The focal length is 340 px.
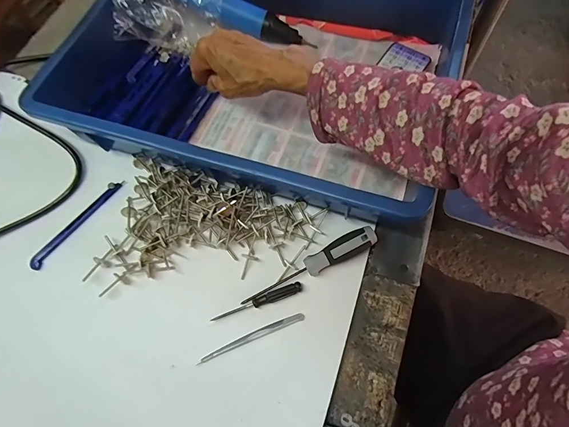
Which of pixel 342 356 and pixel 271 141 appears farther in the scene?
pixel 271 141

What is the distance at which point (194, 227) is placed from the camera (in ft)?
1.23

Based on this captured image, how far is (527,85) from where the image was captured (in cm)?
126.9

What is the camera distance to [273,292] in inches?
13.41

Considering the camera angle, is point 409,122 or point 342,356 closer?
point 409,122

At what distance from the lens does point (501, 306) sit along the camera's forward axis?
396 mm

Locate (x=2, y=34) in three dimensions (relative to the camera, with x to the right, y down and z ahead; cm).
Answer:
(-112.8, -72.0, 146.8)

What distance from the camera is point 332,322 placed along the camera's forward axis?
12.95 inches

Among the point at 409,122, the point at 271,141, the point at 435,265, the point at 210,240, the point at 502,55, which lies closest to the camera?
the point at 409,122

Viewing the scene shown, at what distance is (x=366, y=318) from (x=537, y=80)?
144.3 cm

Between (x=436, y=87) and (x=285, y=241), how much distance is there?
204mm

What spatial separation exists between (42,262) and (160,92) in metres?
0.23

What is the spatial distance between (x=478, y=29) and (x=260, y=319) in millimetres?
660

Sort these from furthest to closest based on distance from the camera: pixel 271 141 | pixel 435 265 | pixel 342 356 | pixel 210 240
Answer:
pixel 435 265 → pixel 271 141 → pixel 210 240 → pixel 342 356

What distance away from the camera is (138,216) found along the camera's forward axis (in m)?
0.40

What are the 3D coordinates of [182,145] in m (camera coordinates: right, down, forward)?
(-0.095, -0.064, 0.332)

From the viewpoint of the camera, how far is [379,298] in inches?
13.24

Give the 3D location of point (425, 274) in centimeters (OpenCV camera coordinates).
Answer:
(16.5, 7.1, 38.9)

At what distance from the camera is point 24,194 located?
1.480 ft

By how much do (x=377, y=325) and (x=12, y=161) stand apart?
46.8 cm

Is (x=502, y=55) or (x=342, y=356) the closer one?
(x=342, y=356)

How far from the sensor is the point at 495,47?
1375mm

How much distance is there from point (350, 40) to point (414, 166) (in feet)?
0.84
